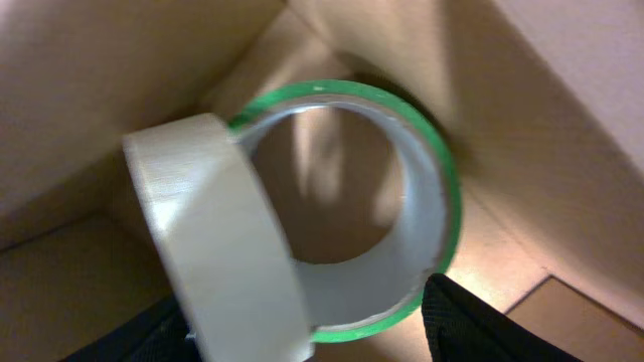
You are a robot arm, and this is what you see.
> Where's the tape roll at pixel (363,291) relative to the claw, left or right?
right
> What is the forward (approach-axis) distance from the jaw tips to the tape roll at pixel (363,291)?
33 millimeters
